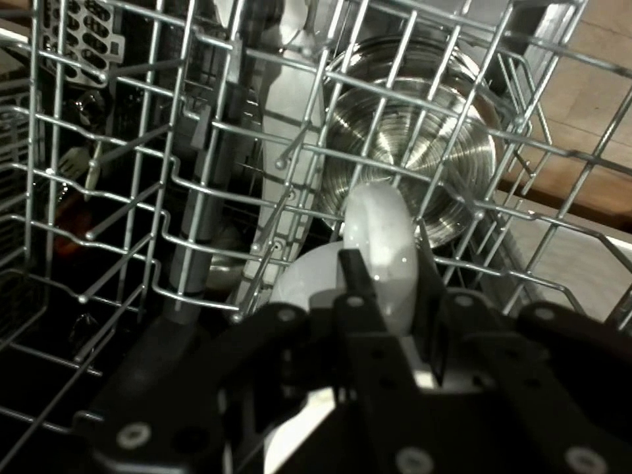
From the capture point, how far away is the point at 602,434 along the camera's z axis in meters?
0.076

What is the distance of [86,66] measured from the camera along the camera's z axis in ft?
0.961

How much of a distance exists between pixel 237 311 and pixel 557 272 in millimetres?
453

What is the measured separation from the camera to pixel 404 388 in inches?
3.51

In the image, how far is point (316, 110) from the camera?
0.282 meters

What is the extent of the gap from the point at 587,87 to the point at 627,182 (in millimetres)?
188

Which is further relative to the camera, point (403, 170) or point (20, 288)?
point (20, 288)

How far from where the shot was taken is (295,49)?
0.299 m

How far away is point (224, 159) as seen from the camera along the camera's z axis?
0.959ft

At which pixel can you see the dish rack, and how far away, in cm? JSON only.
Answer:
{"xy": [32, 132], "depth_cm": 31.5}

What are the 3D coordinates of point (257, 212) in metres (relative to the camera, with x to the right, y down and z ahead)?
(-0.088, -0.036, 0.718)

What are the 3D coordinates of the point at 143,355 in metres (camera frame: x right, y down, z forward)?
(-0.114, 0.079, 0.315)

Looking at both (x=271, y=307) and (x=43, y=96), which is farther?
(x=43, y=96)

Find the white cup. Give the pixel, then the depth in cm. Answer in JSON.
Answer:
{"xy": [380, 239], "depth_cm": 16.0}

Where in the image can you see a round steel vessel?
[394, 141]

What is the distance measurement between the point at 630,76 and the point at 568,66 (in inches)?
24.80

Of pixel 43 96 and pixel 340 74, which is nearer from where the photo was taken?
pixel 340 74

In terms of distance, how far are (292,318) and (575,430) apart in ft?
0.208

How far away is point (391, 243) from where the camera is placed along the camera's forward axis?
15.9cm

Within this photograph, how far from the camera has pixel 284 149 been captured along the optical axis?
1.060ft
